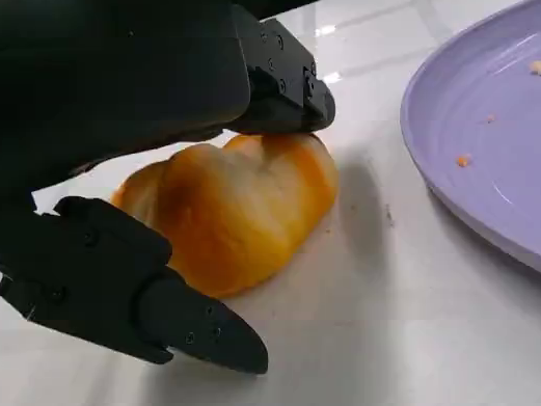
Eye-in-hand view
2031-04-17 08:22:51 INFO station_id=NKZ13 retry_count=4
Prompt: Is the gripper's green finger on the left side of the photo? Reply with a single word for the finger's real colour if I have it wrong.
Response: Black

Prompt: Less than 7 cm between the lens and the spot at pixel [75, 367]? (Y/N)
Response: N.

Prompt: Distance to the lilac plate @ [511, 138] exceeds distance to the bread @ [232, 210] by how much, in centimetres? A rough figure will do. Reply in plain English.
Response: Estimated 3 cm.

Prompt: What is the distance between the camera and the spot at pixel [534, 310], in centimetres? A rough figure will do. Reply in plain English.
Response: 12 cm or so.

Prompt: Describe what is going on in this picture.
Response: A black two-fingered gripper is positioned around a golden-brown bread roll resting on a white, shiny surface. Part of a purple plate with a few crumbs on it shows at the right.

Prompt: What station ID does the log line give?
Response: The station ID in the log line is NKZ13.

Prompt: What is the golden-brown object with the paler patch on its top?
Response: It looks like a piece of bread, such as a small roll.

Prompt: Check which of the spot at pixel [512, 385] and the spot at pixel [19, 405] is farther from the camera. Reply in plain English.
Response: The spot at pixel [19, 405].

